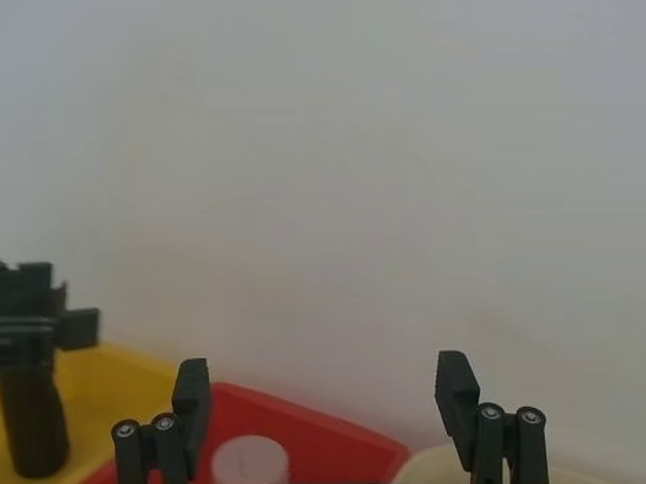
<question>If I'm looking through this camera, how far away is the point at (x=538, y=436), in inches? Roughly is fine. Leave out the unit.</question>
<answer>6</answer>
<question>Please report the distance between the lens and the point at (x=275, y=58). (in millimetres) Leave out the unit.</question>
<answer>417</answer>
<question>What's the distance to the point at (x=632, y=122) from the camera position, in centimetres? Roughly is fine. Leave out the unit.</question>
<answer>33</answer>
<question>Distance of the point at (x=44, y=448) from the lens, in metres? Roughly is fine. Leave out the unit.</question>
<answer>0.43</answer>
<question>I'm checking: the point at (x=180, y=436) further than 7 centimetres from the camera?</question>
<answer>yep</answer>
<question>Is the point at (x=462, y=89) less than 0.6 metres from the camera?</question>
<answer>yep</answer>
